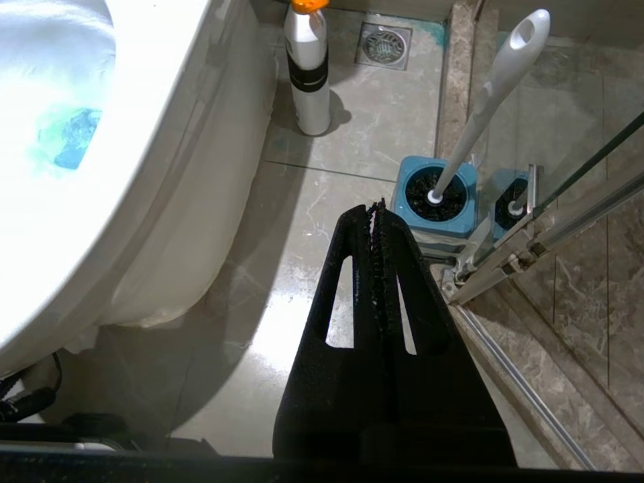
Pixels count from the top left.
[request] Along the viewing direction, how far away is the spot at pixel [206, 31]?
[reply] 36.6 centimetres
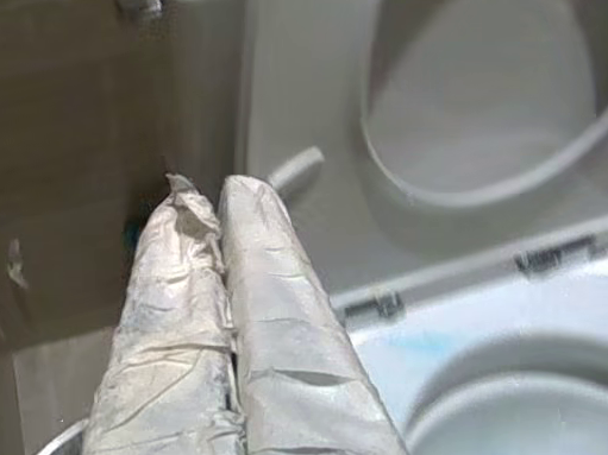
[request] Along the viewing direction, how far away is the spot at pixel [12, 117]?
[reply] 85.9 centimetres
